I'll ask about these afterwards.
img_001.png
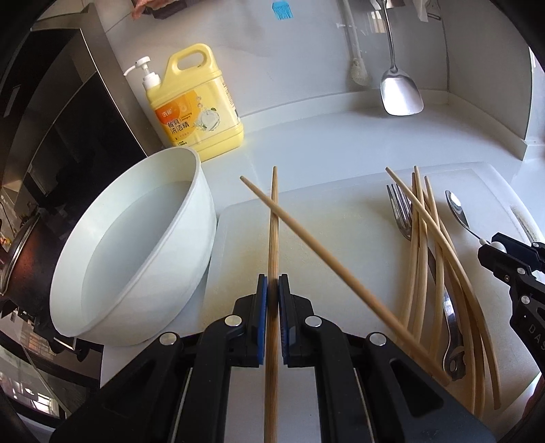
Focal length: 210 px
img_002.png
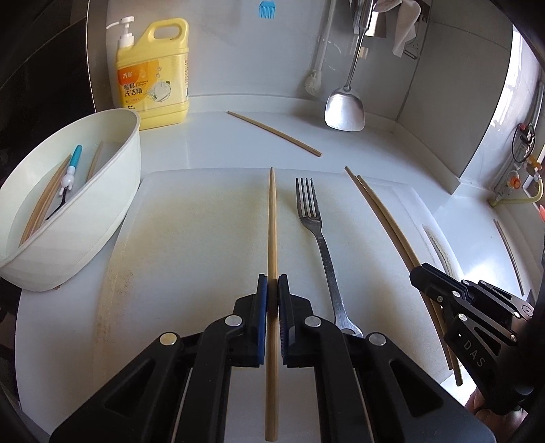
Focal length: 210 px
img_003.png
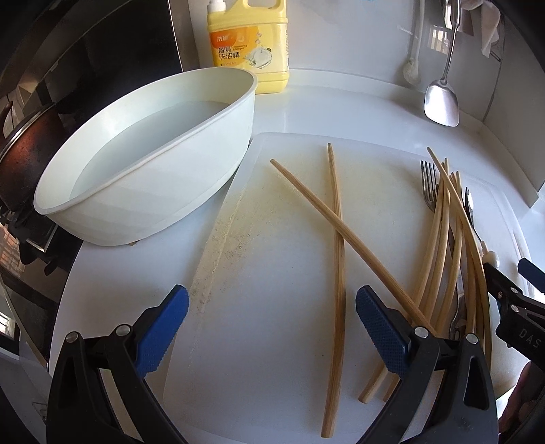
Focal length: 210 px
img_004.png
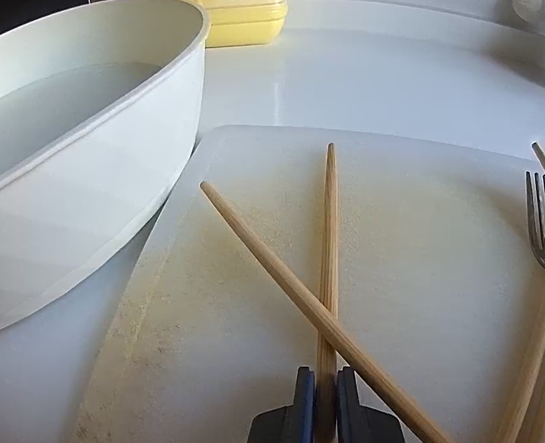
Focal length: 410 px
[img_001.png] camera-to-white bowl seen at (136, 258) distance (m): 0.218
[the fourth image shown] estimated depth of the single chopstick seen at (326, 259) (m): 0.158
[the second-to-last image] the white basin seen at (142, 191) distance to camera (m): 0.111
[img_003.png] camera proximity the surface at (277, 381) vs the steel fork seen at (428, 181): surface at (277, 381)
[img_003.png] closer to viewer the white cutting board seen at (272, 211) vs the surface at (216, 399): surface at (216, 399)
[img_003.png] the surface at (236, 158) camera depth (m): 0.174
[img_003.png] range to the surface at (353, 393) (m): 0.082
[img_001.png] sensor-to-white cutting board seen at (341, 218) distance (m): 0.185
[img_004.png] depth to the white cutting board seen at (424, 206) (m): 0.186
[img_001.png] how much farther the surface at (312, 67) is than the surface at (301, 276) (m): 0.161
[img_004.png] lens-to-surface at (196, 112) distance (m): 0.210
